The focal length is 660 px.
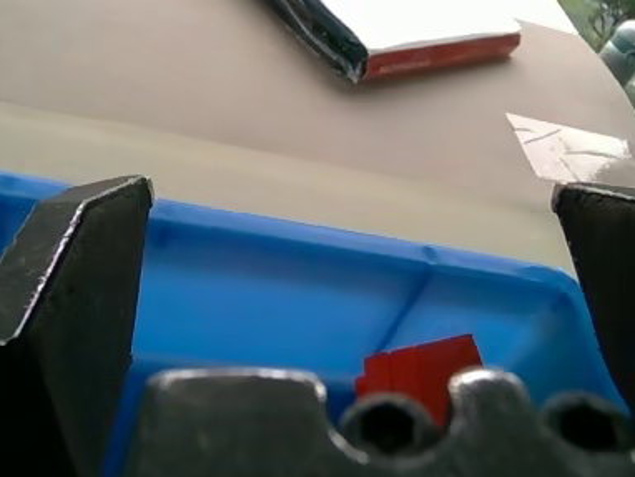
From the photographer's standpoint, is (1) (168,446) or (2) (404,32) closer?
(1) (168,446)

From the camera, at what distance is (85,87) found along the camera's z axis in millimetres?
278

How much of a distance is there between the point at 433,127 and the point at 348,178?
88mm

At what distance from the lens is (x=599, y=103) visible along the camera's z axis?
1.593 feet

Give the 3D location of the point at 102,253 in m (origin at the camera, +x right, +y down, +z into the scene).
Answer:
(-0.025, 0.002, 0.077)

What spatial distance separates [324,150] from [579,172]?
0.174 m

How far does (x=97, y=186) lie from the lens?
88mm

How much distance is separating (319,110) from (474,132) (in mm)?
100

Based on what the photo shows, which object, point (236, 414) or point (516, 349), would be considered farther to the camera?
point (516, 349)

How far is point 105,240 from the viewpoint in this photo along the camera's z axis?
7.8 cm

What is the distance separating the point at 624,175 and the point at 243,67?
24.7cm

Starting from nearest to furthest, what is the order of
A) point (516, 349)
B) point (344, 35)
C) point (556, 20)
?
point (516, 349) < point (344, 35) < point (556, 20)

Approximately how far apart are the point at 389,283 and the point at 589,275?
102 millimetres

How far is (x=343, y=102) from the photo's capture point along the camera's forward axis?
1.137 ft

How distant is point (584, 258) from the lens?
95 mm

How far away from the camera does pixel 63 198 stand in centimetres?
8.0

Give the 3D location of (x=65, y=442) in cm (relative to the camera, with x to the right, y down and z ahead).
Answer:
(-2.4, 2.0, 6.5)

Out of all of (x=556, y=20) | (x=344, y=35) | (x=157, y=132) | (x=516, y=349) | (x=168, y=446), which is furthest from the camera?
(x=556, y=20)

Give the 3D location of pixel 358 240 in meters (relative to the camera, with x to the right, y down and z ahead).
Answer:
(0.011, 0.000, 0.186)

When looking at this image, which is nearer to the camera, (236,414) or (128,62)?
(236,414)

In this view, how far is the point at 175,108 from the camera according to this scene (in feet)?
0.954

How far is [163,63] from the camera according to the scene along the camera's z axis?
1.026ft
